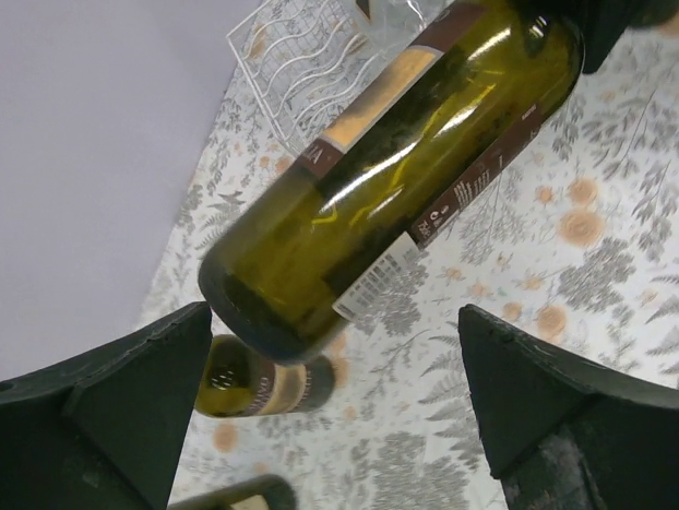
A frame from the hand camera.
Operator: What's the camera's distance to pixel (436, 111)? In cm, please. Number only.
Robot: 17.4
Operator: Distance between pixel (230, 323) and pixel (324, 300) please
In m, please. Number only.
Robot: 0.042
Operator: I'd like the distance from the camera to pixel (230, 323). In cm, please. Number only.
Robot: 18.3
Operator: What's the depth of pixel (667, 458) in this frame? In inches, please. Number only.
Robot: 2.2
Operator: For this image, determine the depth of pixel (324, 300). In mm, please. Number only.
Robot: 179
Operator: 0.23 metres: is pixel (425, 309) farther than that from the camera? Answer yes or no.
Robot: Yes
